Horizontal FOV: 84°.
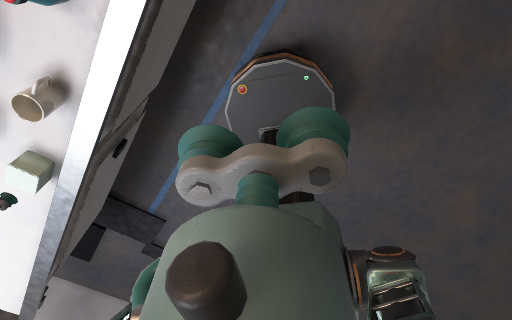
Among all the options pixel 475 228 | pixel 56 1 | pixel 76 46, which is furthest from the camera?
pixel 475 228

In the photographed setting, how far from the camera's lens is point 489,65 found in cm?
147.6

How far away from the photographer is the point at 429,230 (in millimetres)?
2211

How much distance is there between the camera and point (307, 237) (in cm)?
6.5

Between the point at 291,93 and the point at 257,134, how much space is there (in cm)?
28.6

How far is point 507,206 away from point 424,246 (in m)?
0.63

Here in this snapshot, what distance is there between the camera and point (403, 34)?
1418 millimetres

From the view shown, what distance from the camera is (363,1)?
4.420 ft

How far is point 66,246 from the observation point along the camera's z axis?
1638 mm

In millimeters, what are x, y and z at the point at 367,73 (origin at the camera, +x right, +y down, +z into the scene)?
(603, -468, 1542)

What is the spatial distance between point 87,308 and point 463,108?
145.32 inches

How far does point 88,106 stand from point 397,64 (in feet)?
4.76

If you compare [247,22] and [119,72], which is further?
[247,22]

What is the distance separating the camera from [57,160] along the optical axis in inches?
36.27

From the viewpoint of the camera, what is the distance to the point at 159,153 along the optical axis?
195.2 centimetres

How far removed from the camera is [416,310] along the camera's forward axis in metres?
0.37

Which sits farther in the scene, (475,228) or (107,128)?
(475,228)

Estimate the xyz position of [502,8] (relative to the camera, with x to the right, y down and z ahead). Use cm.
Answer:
(114.6, -70.5, 132.6)

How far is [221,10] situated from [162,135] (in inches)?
33.78

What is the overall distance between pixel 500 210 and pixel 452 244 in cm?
43.5

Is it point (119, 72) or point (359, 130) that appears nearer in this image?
point (119, 72)

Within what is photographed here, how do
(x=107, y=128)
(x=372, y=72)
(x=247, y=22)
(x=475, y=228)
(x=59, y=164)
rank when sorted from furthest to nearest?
(x=475, y=228), (x=372, y=72), (x=247, y=22), (x=107, y=128), (x=59, y=164)

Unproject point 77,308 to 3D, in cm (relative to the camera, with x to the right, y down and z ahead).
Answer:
(-181.5, 151.0, 290.0)
